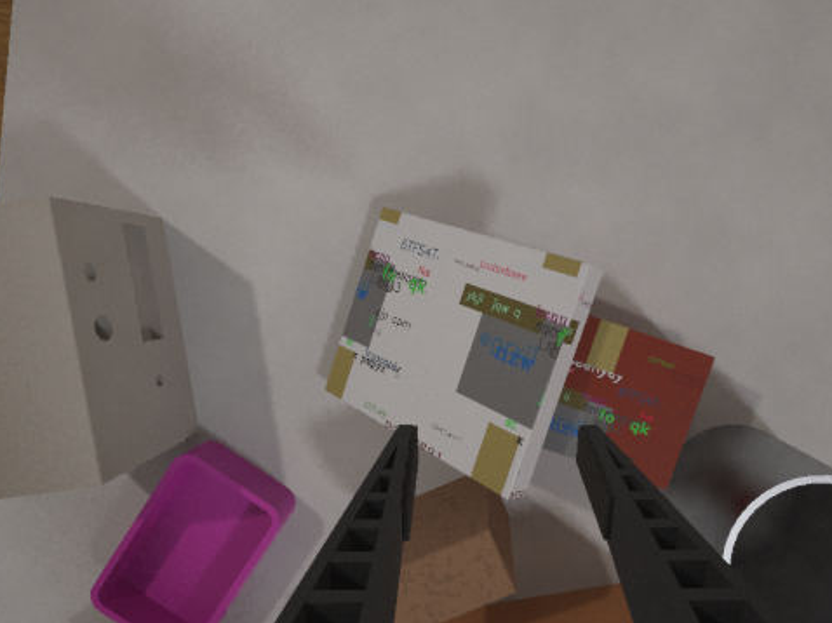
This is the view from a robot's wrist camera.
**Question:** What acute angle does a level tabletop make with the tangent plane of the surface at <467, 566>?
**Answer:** 0°

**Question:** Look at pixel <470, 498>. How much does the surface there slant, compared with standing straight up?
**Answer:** 0°

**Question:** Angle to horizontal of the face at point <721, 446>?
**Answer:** 90°

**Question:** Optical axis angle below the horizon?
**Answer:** 83°

